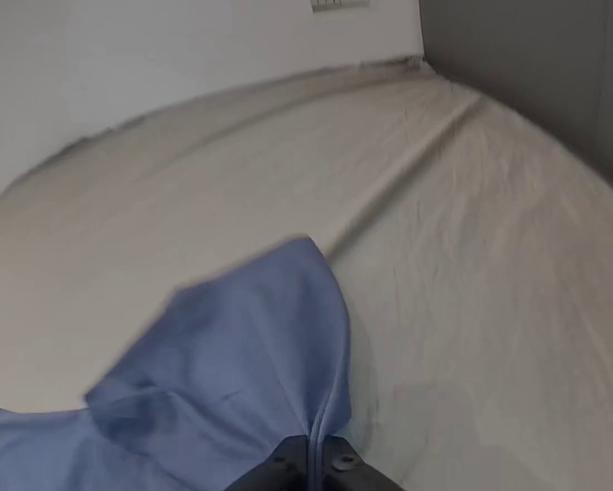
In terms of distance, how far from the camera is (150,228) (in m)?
0.38

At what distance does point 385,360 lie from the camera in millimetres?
196

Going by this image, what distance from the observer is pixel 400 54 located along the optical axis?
940 millimetres

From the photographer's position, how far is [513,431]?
141 mm

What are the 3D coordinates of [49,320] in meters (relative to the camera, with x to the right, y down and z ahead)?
(-0.311, 0.074, 0.294)

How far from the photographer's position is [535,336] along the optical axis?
18.3 centimetres

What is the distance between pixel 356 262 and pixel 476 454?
17.6 centimetres

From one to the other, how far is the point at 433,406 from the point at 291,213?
23.7cm

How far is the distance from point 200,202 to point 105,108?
95.9cm

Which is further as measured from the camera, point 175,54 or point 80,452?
point 175,54

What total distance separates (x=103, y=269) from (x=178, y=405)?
0.25m

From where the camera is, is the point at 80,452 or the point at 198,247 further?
the point at 198,247

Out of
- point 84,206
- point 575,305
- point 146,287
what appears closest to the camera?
point 575,305

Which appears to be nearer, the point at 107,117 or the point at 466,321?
the point at 466,321

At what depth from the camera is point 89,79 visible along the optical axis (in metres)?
0.89

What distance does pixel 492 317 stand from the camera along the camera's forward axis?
0.20 meters

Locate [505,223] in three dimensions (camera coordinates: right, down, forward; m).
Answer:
(0.196, -0.029, 0.276)

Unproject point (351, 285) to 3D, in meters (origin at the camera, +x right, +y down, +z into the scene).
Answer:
(0.036, 0.031, 0.249)

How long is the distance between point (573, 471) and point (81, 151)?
136.2 centimetres

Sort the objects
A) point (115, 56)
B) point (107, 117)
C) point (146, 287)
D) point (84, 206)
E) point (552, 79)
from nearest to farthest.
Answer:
point (146, 287) < point (552, 79) < point (84, 206) < point (115, 56) < point (107, 117)

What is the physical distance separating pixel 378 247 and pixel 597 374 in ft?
0.69

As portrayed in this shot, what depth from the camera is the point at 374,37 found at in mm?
910

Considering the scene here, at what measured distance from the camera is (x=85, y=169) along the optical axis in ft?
2.40
